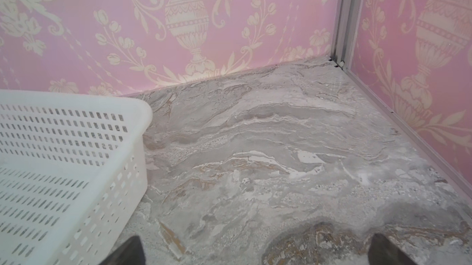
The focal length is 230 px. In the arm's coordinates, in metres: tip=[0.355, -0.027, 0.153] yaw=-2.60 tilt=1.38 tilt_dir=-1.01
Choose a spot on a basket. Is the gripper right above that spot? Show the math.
Basket: pixel (32, 172)
Going straight down, the gripper lands: below the picture
Gap right in the picture ≈ -0.333 m
Gap up in the picture ≈ 0.174 m
Picture right, in the arm's axes = (cos(yaw), sin(yaw)) = (cos(-2.60), sin(-2.60)) = (-0.857, -0.516)
Picture up, in the arm's axes = (-sin(yaw), cos(yaw)) = (0.516, -0.857)
Move = gap right · picture right + gap up · picture up = -0.333 · (-0.857, -0.516) + 0.174 · (0.516, -0.857) = (0.375, 0.023) m
Target = tip + move = (0.355, -0.027) + (0.375, 0.023) = (0.730, -0.004) m
Distance to move = √(0.375² + 0.023²) = 0.376 m
Lined up (within 0.02 m)? 0.376 ≥ 0.02, so no
